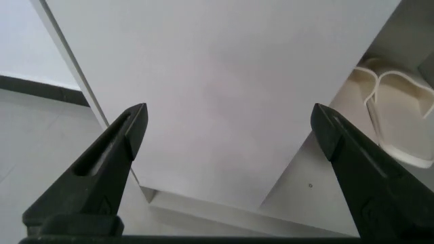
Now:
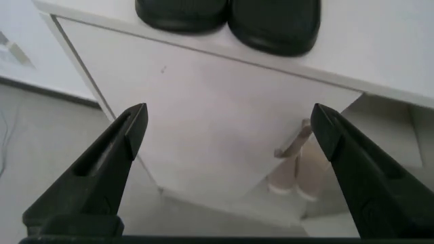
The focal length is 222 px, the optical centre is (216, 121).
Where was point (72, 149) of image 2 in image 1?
[33, 144]
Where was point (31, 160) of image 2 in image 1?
out of view
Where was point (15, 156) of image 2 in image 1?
out of view
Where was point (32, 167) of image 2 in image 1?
out of view
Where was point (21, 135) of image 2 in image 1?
out of view
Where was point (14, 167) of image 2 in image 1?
out of view
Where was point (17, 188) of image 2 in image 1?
out of view
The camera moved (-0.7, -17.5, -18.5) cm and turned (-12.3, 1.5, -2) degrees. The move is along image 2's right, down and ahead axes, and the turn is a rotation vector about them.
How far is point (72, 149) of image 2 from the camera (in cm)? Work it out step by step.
Match in image 1: (33, 144)
Lens distortion: small
With the camera's turn undone = (33, 144) rotated by (12.3, -1.5, 2) degrees = (22, 89)
Parallax in y = 89 − 149 = -60 px
Pixels from centre = 89 − 121 = -32 px
Depth = (focal length × move down − pixels from centre × move ahead) ÷ parallax = (222 × (-17.5) − (-32) × (-18.5)) ÷ (-60) = (-3885 − 592) ÷ (-60) = -4477 ÷ (-60) = 74.6 cm
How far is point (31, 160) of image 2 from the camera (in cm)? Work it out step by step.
Match in image 1: out of view, so can't triangulate
Estimated depth ≈ 73.1 cm
